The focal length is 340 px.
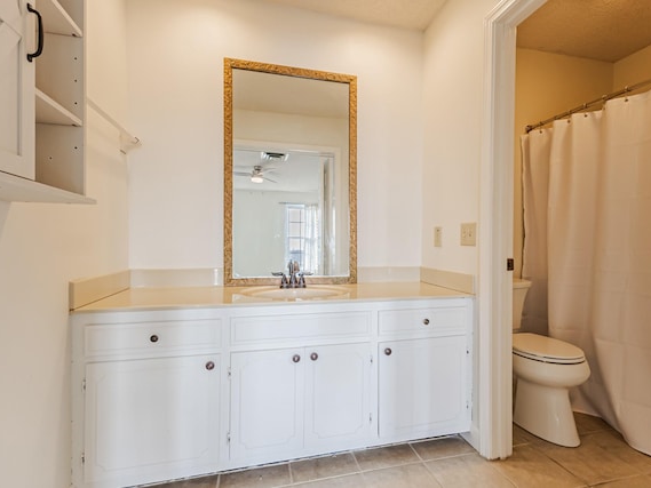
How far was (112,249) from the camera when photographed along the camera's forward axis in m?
1.65

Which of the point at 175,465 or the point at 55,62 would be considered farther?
the point at 175,465

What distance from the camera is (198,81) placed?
75.7 inches

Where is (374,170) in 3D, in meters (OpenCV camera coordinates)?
(0.32, -0.47, 2.17)

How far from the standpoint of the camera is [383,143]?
217 cm

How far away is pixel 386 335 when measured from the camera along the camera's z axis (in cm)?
161

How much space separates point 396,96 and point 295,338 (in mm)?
1661

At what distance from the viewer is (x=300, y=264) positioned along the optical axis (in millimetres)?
2053

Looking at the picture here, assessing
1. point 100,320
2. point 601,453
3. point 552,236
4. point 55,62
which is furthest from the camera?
point 552,236

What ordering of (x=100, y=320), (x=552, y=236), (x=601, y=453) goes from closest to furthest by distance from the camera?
(x=100, y=320), (x=601, y=453), (x=552, y=236)

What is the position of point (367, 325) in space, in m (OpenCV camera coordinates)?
(0.21, 0.39, 1.60)

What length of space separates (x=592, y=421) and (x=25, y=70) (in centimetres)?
295

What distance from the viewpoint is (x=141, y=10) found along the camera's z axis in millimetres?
1850

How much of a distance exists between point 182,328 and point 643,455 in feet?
7.64

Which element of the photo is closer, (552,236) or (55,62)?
(55,62)

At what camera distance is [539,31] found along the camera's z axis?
7.06 feet

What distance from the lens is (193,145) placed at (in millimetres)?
1927

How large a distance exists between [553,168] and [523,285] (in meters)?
0.80

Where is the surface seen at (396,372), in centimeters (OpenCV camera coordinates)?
(35, 63, 163)

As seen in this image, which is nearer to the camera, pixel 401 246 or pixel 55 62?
pixel 55 62

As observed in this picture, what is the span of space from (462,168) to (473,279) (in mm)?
599

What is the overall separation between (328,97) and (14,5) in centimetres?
159

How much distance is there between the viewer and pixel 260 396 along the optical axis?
1.48 metres
